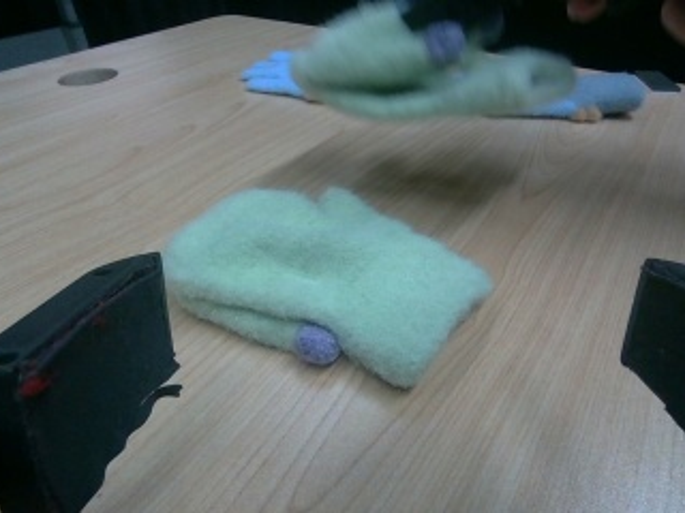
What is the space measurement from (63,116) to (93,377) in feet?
1.13

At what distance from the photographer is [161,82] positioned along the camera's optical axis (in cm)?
39.5

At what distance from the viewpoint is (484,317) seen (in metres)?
0.17

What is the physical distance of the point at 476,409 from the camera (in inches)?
5.61

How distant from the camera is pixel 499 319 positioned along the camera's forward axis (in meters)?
0.17

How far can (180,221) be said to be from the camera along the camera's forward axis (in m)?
0.23

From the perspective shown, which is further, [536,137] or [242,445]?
[536,137]

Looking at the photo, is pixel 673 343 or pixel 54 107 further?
pixel 54 107

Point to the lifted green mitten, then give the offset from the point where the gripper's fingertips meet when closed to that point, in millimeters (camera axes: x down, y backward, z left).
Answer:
[435, 71], offset (-80, -70, -24)

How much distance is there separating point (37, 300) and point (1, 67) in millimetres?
1657

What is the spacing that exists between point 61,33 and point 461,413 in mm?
1770

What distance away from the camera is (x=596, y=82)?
1.061 feet

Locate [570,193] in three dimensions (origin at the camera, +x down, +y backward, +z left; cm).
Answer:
(-3.4, -24.3, -12.1)

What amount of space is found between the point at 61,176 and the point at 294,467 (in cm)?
22.9

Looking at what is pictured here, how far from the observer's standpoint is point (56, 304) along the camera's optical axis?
0.07 metres

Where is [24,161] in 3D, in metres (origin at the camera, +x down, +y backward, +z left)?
(-0.058, -0.285, 0.194)

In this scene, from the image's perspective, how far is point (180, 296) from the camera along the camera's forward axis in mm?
172

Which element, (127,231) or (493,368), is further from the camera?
(127,231)
